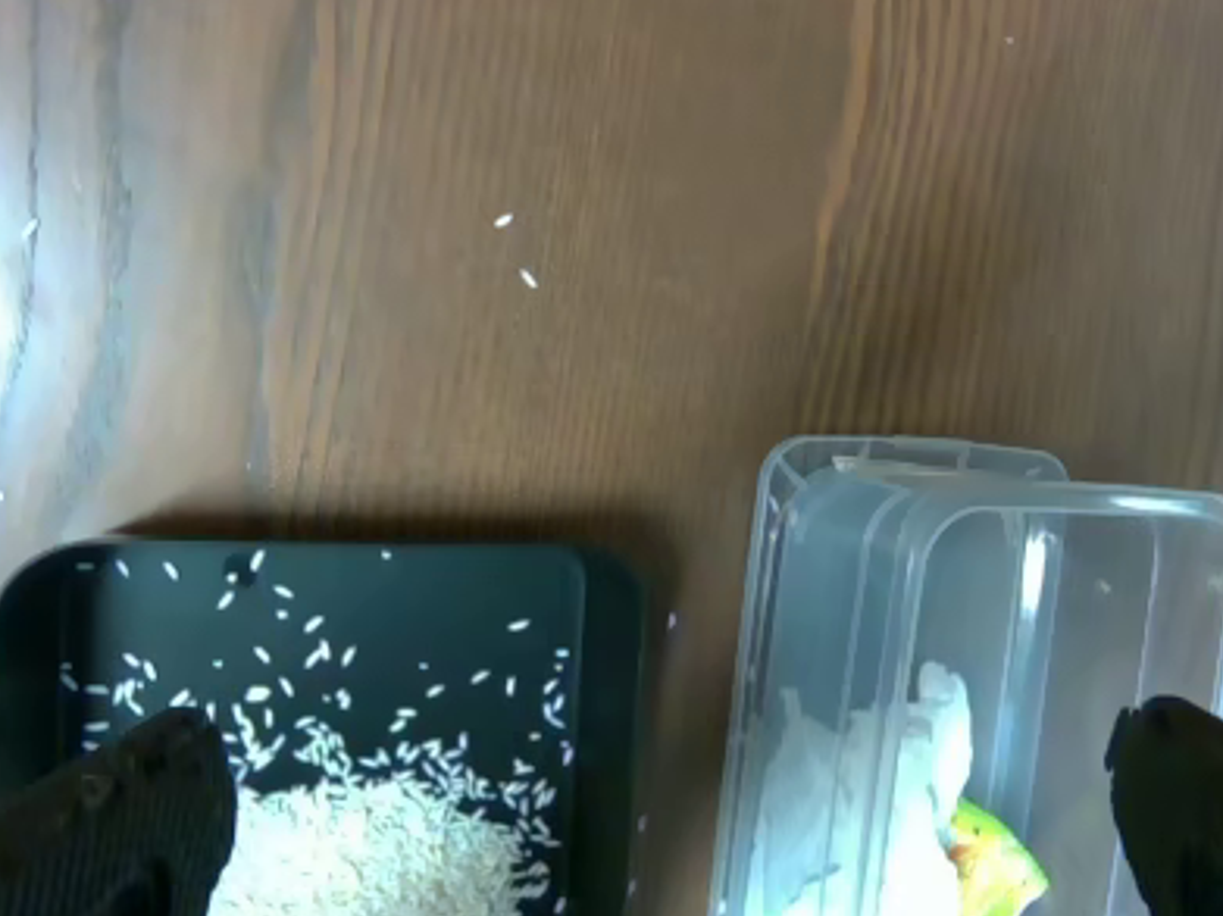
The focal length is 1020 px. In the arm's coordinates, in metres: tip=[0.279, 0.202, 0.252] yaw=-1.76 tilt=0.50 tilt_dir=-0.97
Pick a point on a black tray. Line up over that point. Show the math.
Black tray: at (67, 614)
Spot straight below the gripper: (382, 417)
Error right in the image: about -0.097 m
Error up in the image: about -0.058 m
Image right, in the arm's axes = (cos(yaw), sin(yaw)) = (cos(-1.76), sin(-1.76)) = (-0.188, -0.982)
Image up, in the arm's axes = (-sin(yaw), cos(yaw)) = (0.982, -0.188)
Move = error right * image right + error up * image up = -0.097 * (-0.188, -0.982) + (-0.058) * (0.982, -0.188) = (-0.039, 0.106) m
New position = tip + move = (0.279, 0.202) + (-0.039, 0.106) = (0.240, 0.308) m
Length of the move = sqrt((-0.039)^2 + 0.106^2) = 0.113 m
Lined up to begin with (within 0.02 m)? 0.113 >= 0.02, so no
